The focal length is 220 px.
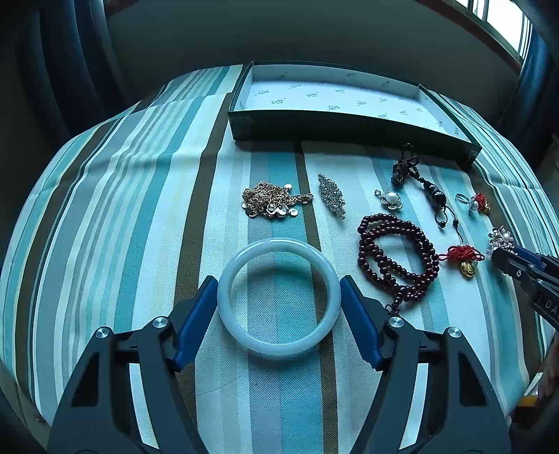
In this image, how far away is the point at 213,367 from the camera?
101mm

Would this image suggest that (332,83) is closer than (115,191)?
No

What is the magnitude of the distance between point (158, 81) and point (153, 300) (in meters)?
0.862

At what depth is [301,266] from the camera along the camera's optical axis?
0.451 ft

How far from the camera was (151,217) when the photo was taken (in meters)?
0.158

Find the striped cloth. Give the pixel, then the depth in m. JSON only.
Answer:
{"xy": [105, 227], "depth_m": 0.152}

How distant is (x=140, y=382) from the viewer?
8.9 cm

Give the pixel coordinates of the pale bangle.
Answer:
(278, 297)

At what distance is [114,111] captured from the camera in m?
0.540

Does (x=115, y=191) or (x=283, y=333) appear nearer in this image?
(x=283, y=333)

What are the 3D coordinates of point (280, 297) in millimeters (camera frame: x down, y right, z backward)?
(43, 1, -126)

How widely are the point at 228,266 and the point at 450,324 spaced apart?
0.165 metres

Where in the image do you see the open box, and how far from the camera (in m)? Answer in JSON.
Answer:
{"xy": [349, 127], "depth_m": 0.192}

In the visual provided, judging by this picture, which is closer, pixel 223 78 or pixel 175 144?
pixel 175 144

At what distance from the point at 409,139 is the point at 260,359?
0.251m

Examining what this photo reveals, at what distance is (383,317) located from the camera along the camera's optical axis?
7.8 cm

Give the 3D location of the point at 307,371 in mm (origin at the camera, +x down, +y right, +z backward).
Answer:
(82, 16, -101)

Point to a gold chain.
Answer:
(271, 204)

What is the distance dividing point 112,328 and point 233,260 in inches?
4.25

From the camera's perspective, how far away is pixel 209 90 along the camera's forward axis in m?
0.337

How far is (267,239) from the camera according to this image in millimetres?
135
